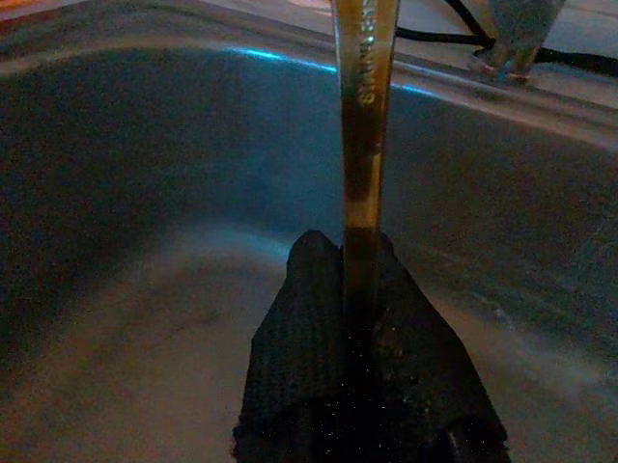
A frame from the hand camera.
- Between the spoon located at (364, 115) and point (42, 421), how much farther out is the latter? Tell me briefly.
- 16.2 cm, approximately.
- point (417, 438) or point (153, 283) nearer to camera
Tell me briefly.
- That's point (417, 438).
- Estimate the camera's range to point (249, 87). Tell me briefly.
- I'd say 24.7 cm.
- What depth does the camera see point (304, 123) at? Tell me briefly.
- The depth is 25.4 cm.
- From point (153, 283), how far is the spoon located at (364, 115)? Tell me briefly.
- It's about 26.7 cm.
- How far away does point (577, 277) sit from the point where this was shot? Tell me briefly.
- About 25.5 cm from the camera.
